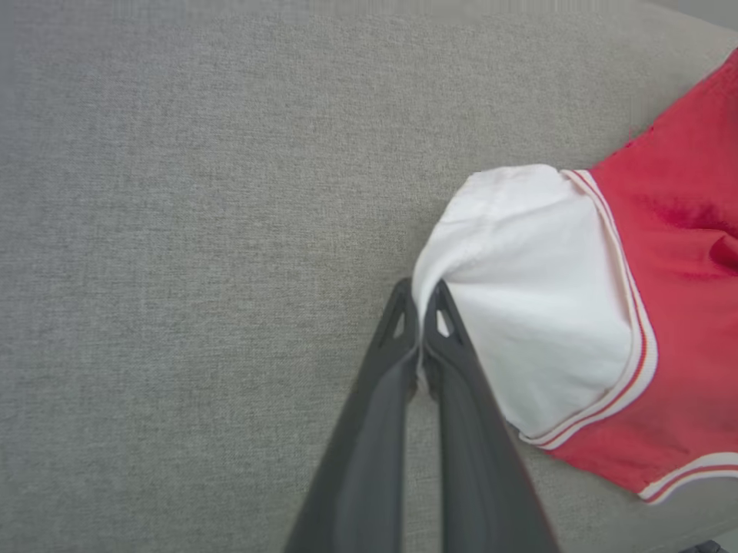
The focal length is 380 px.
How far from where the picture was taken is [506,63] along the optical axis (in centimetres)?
25.1

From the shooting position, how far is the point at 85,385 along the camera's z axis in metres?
0.159

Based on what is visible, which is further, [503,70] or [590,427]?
[503,70]

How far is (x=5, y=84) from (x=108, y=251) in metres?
0.105

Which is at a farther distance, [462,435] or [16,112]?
[16,112]

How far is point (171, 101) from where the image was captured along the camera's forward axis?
0.196 m

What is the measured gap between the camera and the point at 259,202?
188mm

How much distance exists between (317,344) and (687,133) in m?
0.281

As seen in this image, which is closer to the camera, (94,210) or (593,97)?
(94,210)

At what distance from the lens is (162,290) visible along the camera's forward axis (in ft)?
0.562

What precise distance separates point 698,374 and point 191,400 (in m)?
0.255

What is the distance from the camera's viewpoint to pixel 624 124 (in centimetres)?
25.6

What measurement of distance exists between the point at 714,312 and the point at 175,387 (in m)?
0.294

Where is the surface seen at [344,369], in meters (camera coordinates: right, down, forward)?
(-0.011, 0.043, 0.176)

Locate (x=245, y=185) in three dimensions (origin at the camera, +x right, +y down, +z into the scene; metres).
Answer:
(-0.061, -0.045, 0.189)

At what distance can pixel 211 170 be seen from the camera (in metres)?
0.189

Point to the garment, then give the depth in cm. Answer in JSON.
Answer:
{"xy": [730, 307], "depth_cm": 20.8}

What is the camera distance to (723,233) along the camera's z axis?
21.6 centimetres
